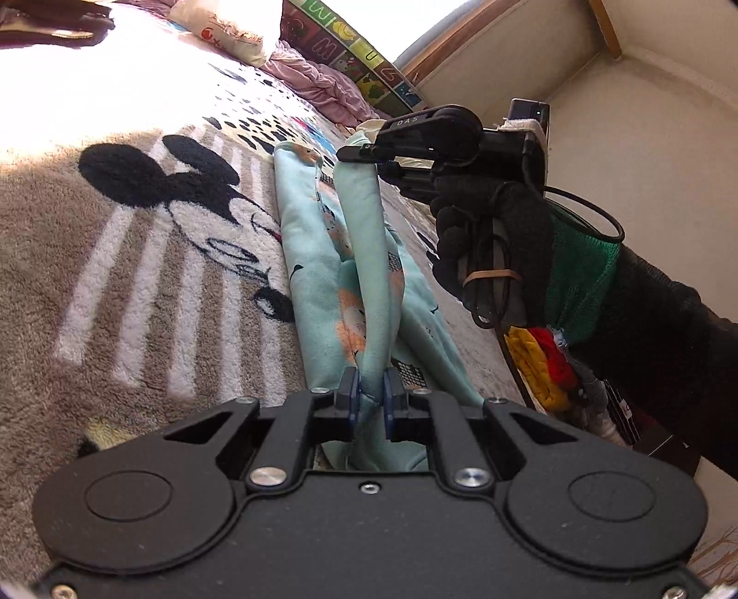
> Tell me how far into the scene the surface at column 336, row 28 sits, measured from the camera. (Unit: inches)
50.8 inches
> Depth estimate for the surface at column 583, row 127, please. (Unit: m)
1.615 meters
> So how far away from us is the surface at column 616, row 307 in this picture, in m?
0.193 meters
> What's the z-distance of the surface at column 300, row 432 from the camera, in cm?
7.8 centimeters
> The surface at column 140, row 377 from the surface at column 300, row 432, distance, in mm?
69 millimeters
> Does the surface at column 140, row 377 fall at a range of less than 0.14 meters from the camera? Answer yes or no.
yes
